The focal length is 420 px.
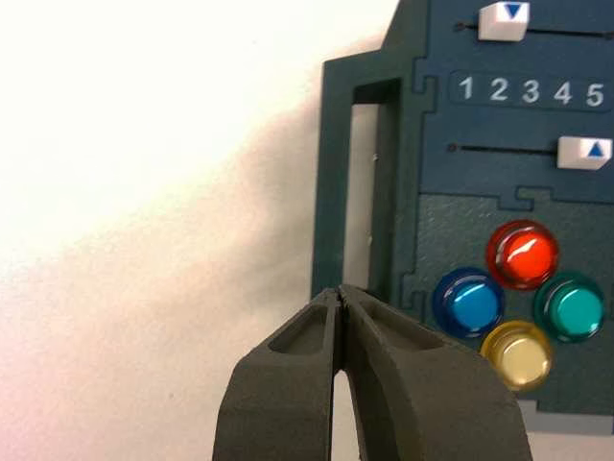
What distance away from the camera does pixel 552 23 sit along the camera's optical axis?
0.190 m

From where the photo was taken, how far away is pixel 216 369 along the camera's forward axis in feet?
0.911

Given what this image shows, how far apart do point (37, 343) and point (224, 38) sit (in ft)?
0.784

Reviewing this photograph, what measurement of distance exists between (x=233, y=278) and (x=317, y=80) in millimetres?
142

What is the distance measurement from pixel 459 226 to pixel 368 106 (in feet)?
0.391

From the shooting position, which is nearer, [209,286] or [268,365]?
[268,365]

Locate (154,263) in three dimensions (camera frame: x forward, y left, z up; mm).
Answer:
(277, 101, -22)

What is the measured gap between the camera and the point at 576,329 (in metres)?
0.182

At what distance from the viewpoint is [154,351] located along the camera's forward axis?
278 mm

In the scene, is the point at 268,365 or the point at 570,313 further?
the point at 570,313

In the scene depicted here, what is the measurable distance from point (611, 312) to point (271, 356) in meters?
0.183

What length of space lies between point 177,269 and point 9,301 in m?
0.116

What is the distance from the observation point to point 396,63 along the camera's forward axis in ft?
0.623

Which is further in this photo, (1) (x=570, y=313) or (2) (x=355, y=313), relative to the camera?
(1) (x=570, y=313)

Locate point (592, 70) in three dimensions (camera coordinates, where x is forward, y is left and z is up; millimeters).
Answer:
(190, -132, 74)

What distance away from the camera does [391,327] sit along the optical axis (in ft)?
0.333

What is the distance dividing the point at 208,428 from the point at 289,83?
0.238m

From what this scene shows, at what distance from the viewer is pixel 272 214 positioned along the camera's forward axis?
27.7 centimetres

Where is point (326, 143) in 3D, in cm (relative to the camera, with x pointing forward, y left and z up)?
(19.4, -0.9, 4.0)

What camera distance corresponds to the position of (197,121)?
10.87 inches

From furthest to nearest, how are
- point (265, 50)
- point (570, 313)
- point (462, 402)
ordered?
point (265, 50), point (570, 313), point (462, 402)

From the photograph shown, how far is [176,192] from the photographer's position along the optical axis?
27.7cm

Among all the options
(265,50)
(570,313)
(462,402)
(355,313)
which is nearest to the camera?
(462,402)
